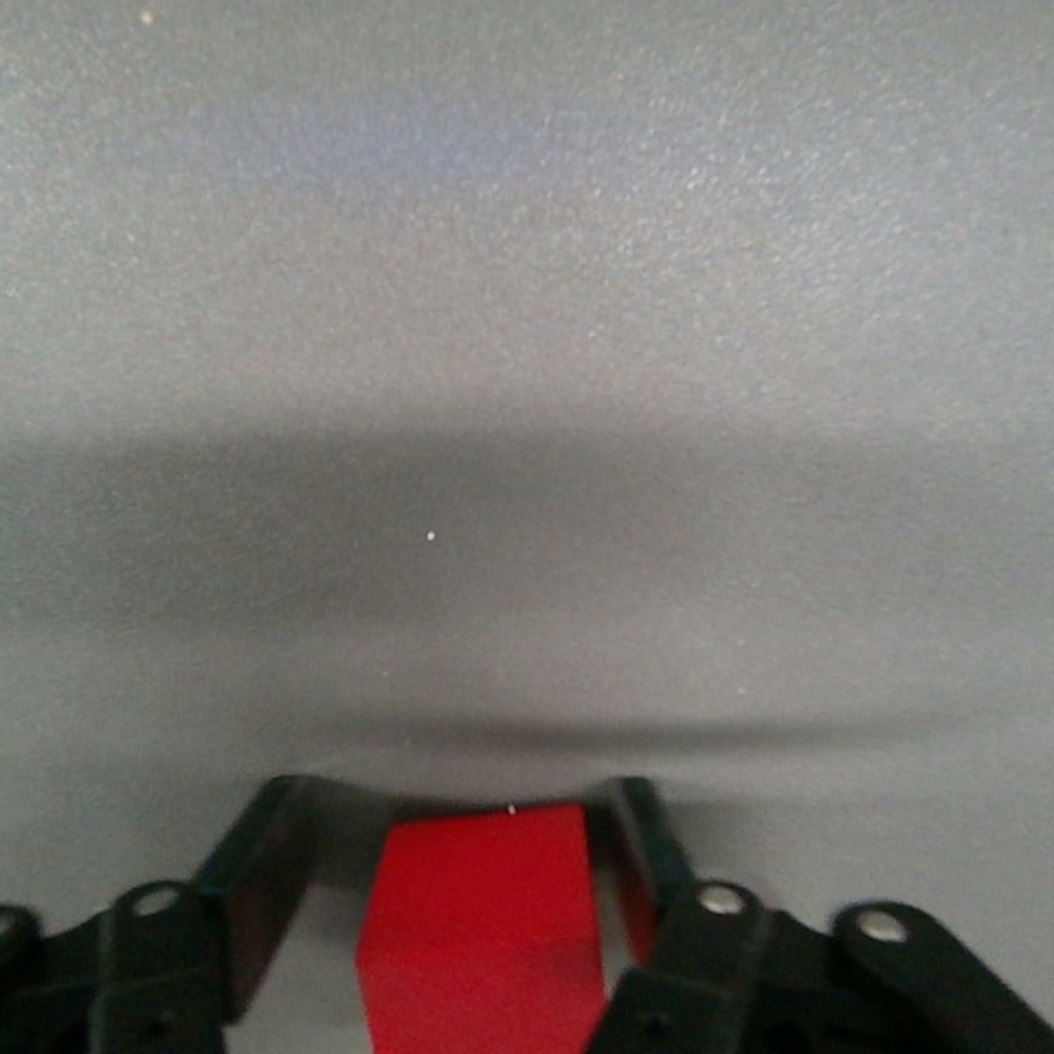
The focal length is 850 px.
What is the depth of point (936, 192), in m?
0.129
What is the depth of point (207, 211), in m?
0.129
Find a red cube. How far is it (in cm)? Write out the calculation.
Location: (475, 932)
Edges: (359, 945), (597, 926)
Span in pixels = √((597 - 359)² + (945 - 926)²) = 239 px
Actual span ≈ 3.4 cm
Distance = focal length · actual span / span in pixels = 850 · 3.4 / 239 = 12.1 cm
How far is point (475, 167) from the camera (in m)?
0.128
